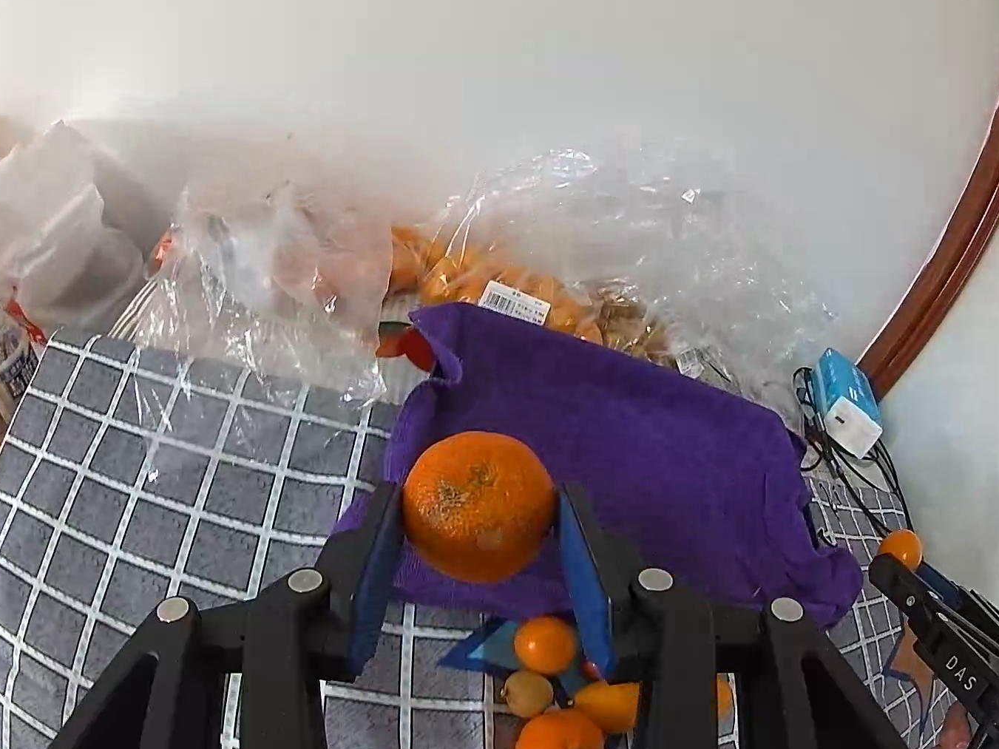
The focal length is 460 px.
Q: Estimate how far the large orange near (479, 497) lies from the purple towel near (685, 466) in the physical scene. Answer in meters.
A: 0.29 m
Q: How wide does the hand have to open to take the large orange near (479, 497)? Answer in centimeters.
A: 4 cm
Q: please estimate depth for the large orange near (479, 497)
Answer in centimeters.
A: 10 cm
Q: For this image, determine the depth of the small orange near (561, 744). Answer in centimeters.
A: 15 cm
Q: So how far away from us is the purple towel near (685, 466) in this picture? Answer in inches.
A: 13 in
